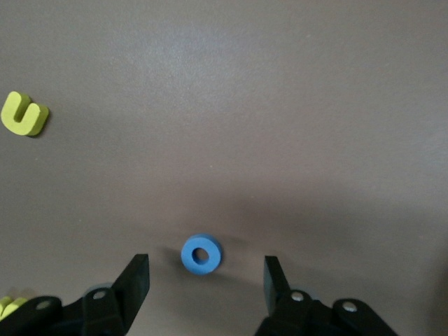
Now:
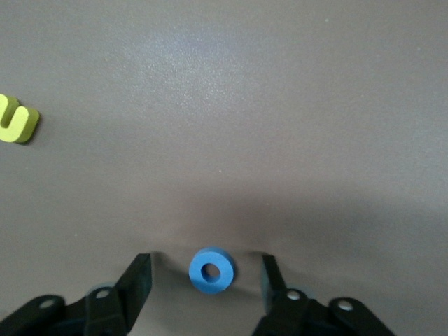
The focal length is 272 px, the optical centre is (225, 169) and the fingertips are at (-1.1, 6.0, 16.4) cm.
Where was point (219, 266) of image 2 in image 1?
[208, 250]
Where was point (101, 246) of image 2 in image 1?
[102, 231]
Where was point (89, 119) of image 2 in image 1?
[95, 116]
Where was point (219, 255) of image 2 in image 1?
[208, 240]
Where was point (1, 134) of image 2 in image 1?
[14, 127]
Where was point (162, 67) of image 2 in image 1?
[162, 72]
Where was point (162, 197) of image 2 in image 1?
[158, 188]
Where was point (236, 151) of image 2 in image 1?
[225, 149]
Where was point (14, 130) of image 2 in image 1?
[26, 124]
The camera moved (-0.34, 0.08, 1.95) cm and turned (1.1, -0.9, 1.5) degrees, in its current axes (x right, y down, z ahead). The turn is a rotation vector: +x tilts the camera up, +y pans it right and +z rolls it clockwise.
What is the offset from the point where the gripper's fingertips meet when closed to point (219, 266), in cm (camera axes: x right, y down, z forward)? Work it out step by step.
Same point in image 1: (208, 250)
Lens distortion: small
Without the rotation = (208, 250) rotated by (-1.1, 0.9, -1.5) degrees = (214, 256)
Shift in y = 256 − 266 = -10 px
Pixels from centre = 256 − 169 = 87 px
Depth = (focal length × move down − pixels from centre × move ahead) / shift = (272 × 0.08 − 87 × 1.95) / (-10) = (21.76 − 169.65) / (-10) = -147.89 / (-10) = 14.8 cm
Right of the camera = (x − centre x) × depth / focal length = (219 − 225) × 14.8 / 272 = -0.3 cm
Down from the camera = (y − centre y) × depth / focal length = (266 − 169) × 14.8 / 272 = 5.3 cm
Offset = (right, down, depth) − fingertips = (-0.3, 5.3, 14.8) − (-1.1, 6.0, 16.4) = (0.8, -0.7, -1.6) cm
Between the fingers? yes
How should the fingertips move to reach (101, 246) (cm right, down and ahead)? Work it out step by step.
Same point in image 1: (102, 231)
Lens distortion: small
Without the rotation = (102, 231) rotated by (-1.1, 0.9, -1.5) degrees = (108, 239)
Shift in x = 108 − 101 = 7 px, too small to triangulate
Depth ≈ 16.5 cm
Right of the camera ≈ -7.6 cm
Down from the camera ≈ 4.8 cm
Offset = (right, down, depth) − fingertips = (-7.6, 4.8, 16.5) − (-1.1, 6.0, 16.4) = (-6.5, -1.2, 0.1) cm
Between the fingers? no
